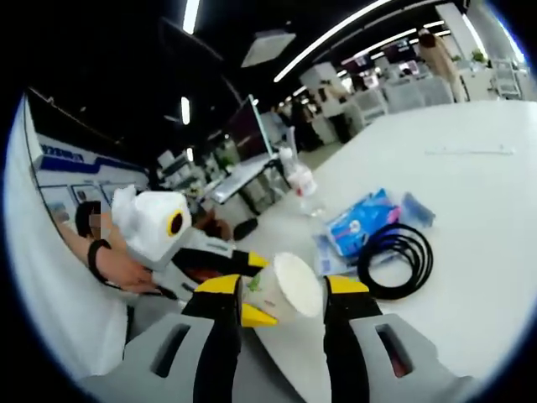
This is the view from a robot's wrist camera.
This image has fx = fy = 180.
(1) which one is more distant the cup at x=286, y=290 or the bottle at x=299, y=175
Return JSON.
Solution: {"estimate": "bottle"}
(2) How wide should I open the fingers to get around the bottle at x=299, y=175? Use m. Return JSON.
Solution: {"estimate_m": 0.052}
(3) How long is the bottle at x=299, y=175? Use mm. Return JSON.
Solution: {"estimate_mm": 177}
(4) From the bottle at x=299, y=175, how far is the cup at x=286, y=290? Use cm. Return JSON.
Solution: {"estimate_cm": 28.6}
